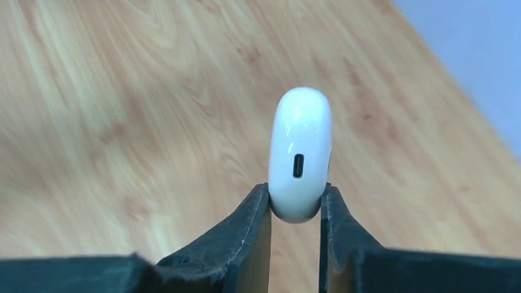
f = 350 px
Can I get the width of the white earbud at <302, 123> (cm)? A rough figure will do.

2 cm.

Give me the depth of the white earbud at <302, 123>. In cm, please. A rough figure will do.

12 cm.

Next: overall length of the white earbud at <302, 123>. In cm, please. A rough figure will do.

5 cm.

